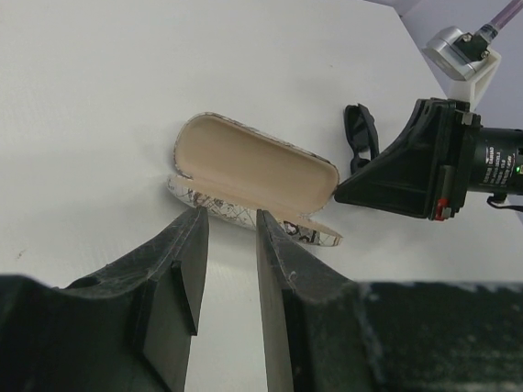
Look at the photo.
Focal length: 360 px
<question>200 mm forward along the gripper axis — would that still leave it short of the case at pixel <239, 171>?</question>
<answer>No.</answer>
